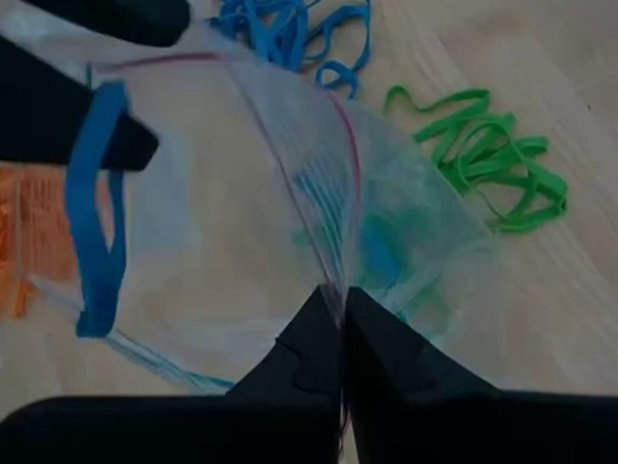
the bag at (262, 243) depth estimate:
28.8 cm.
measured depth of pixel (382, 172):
25.9 cm.
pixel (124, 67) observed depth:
33.0 cm.
